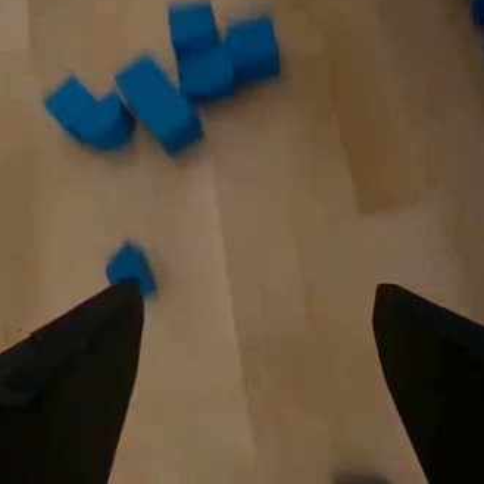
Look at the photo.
Query: How far away is the little blue block near x=127, y=269 from the hand's fingertips (m)? Just the number.
Result: 0.189
